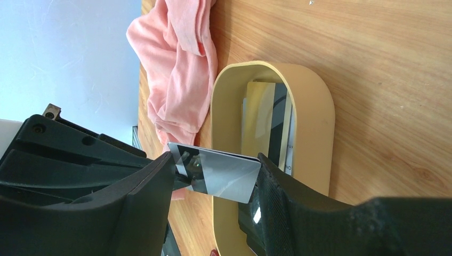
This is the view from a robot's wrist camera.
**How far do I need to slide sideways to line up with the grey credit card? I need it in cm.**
right by 0.5 centimeters

